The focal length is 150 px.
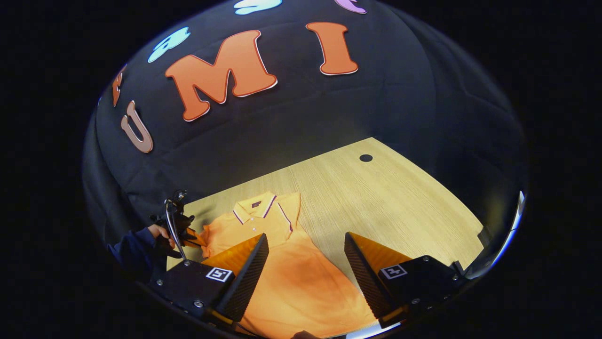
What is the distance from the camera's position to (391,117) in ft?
1.869

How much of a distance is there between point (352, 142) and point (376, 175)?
25.6cm

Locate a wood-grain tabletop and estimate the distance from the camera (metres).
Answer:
(376,197), 0.374 metres

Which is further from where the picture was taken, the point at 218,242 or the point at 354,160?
the point at 354,160

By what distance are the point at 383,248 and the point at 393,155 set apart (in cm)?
50.6

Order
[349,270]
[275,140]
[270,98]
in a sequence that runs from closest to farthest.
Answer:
[349,270], [270,98], [275,140]

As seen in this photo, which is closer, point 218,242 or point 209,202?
point 218,242

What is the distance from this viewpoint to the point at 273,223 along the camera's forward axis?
0.392 m

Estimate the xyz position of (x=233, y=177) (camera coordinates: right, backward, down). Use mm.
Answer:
(-312, -639, 22)

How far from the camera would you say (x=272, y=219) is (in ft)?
1.341

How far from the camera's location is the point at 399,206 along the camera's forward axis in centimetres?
31.8

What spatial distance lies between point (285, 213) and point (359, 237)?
0.313 metres

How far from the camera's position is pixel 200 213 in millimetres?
543

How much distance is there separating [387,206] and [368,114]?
44.3 centimetres

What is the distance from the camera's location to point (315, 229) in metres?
0.348

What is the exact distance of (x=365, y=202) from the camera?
1.226 feet

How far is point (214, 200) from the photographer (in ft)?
2.003

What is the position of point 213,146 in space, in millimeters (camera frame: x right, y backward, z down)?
(-355, -525, -122)
